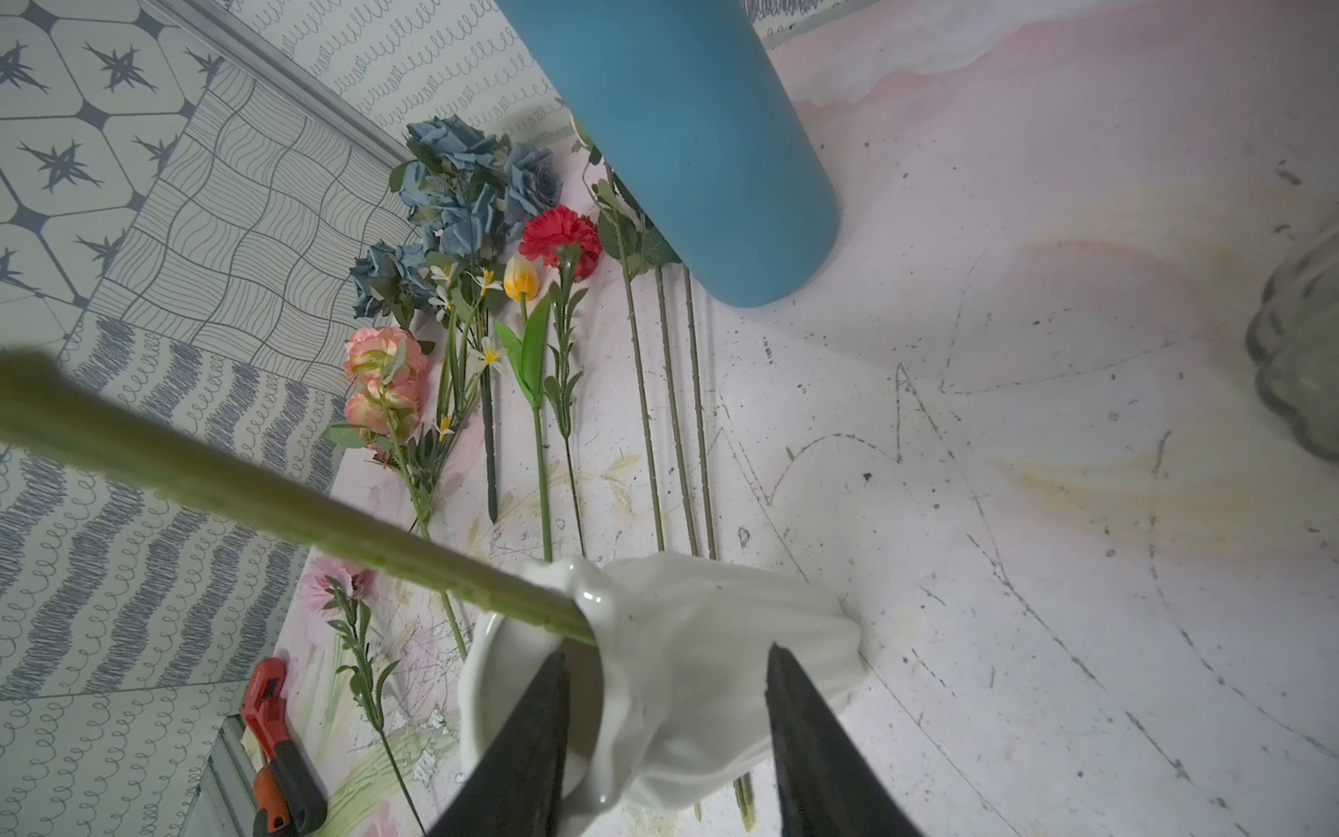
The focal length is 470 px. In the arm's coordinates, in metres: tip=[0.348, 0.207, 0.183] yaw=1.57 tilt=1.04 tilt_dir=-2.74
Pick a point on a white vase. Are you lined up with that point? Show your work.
White vase: at (724, 651)
Going straight down, the gripper lands at: (666, 676)
Error right in the image ≈ -0.006 m (measured in the arm's xy plane; from this camera angle, the point appears right of the landing spot)
Error up in the image ≈ 0.004 m
Image right, in the arm's axes = (cos(yaw), sin(yaw)) = (cos(1.57), sin(1.57)) = (0.001, 1.000)
Image up, in the arm's axes = (-sin(yaw), cos(yaw)) = (-1.000, 0.001)
Move = error right × image right + error up × image up = -0.006 × (0.001, 1.000) + 0.004 × (-1.000, 0.001) = (-0.004, -0.006) m
Goal = tip + move = (0.348, 0.207) + (-0.004, -0.006) = (0.344, 0.201) m
Length of the move = √((-0.004)² + (-0.006)²) = 0.007 m
Lined up (within 0.02 m)? 0.007 < 0.02, so yes
